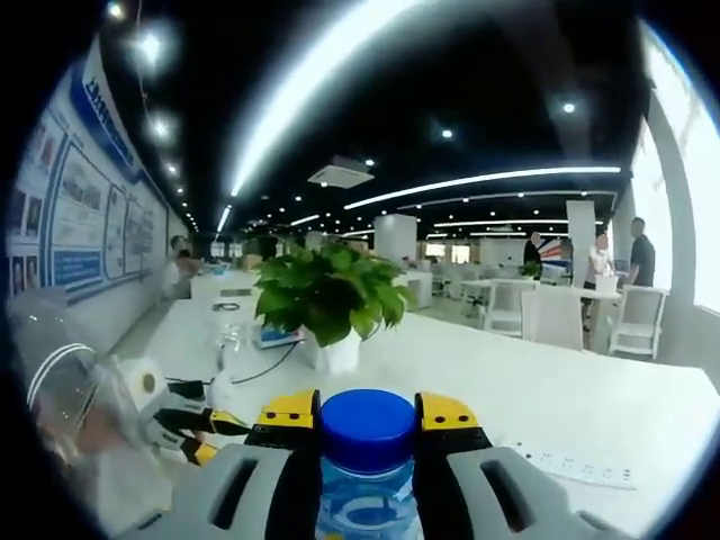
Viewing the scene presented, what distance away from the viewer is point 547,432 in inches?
10.29

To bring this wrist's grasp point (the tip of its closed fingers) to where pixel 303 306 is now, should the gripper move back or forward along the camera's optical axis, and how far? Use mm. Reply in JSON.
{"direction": "forward", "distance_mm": 334}

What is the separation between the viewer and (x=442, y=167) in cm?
344.5

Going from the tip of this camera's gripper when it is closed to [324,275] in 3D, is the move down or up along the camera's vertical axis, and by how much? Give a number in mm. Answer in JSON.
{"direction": "up", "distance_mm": 59}

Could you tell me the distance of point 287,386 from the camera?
18.18 inches

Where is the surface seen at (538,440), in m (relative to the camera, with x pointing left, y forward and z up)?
(-0.280, 0.250, -0.273)

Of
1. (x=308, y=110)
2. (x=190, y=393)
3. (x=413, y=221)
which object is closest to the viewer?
(x=190, y=393)

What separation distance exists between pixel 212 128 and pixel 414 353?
11.066 feet

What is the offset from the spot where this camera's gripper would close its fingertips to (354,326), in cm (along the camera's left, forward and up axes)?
(3.9, 29.3, -3.4)

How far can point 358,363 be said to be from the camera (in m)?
0.608

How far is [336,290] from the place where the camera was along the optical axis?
454mm

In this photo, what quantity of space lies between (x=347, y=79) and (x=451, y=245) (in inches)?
163.22

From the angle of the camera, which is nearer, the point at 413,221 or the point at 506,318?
the point at 506,318

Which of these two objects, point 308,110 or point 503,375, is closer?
point 503,375

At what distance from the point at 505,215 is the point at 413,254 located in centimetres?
244.6

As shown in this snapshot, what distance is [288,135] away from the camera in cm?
268.8

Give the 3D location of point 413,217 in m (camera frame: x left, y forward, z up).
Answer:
(-1.034, 5.531, 1.423)

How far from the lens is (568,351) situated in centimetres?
58.8

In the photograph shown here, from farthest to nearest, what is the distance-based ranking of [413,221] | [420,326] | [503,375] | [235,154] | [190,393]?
[413,221], [235,154], [420,326], [503,375], [190,393]

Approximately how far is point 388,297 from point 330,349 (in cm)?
19.2

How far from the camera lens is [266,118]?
7.137 ft

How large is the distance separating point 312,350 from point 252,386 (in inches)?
7.04

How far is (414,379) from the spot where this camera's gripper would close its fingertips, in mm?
453

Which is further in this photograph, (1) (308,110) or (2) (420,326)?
(1) (308,110)

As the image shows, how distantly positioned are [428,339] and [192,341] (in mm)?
826

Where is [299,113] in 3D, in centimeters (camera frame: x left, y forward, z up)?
(84.1, 226.0, 195.8)

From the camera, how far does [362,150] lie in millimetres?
3133
